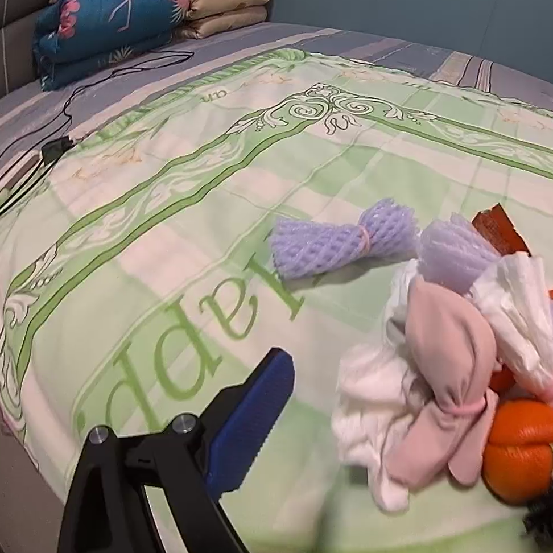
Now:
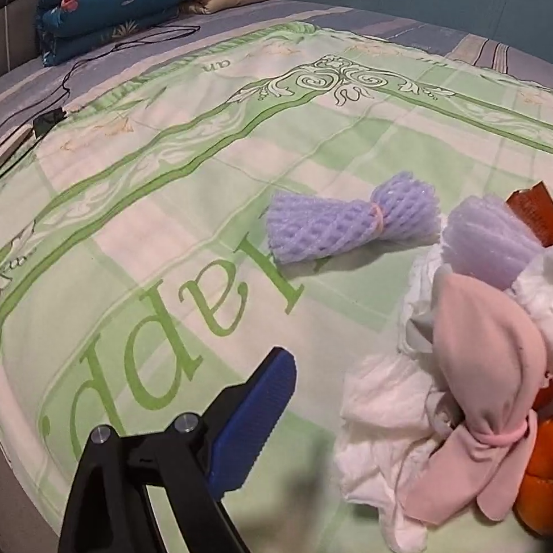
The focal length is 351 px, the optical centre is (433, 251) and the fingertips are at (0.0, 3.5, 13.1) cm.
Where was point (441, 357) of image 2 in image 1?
[412, 346]
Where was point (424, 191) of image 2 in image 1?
[404, 214]
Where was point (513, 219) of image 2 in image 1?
[475, 236]
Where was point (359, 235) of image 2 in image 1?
[349, 253]
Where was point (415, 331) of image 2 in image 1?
[393, 327]
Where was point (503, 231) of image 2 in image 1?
[463, 246]
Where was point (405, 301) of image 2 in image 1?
[387, 306]
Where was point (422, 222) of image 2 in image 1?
[403, 241]
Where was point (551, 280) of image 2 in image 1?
[502, 284]
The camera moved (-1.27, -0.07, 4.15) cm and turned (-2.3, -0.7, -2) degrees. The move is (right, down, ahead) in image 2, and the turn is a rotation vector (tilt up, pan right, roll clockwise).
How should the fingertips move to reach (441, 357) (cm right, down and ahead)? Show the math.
Match in image 1: (412, 346)
Lens distortion: small
Corrected for the turn = (412, 346) rotated by (2.3, 0.7, 2) degrees = (413, 330)
Shift in x = 413 - 441 = -28 px
Pixels from centre = 413 - 433 = -20 px
Depth = (focal length * move right - pixels from centre * move ahead) / shift = (351 * (-1.27) - (-20) * 4.15) / (-28) = (-445.77 - (-83)) / (-28) = -362.77 / (-28) = 13.0 cm
Right of the camera = (x - centre x) * depth / focal length = (441 - 433) * 13.0 / 351 = 0.3 cm
Down from the camera = (y - centre y) * depth / focal length = (357 - 251) * 13.0 / 351 = 3.9 cm
Offset = (right, down, depth) - fingertips = (0.3, 3.9, 13.0) - (0.0, 3.5, 13.1) = (0.3, 0.4, -0.1) cm
Would the fingertips close on that exact spot? yes
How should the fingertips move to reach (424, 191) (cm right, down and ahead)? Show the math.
Match in image 1: (404, 214)
Lens distortion: small
Corrected for the turn = (404, 214) rotated by (2.3, 0.7, 2) degrees = (410, 199)
Shift in x = 410 - 424 = -14 px
Pixels from centre = 410 - 433 = -23 px
Depth = (focal length * move right - pixels from centre * move ahead) / shift = (351 * (-1.27) - (-23) * 4.15) / (-14) = (-445.77 - (-95.45)) / (-14) = -350.32 / (-14) = 25.0 cm
Right of the camera = (x - centre x) * depth / focal length = (424 - 433) * 25.0 / 351 = -0.6 cm
Down from the camera = (y - centre y) * depth / focal length = (191 - 251) * 25.0 / 351 = -4.3 cm
Offset = (right, down, depth) - fingertips = (-0.6, -4.3, 25.0) - (0.0, 3.5, 13.1) = (-0.6, -7.8, 11.9) cm
Would the fingertips close on that exact spot? no
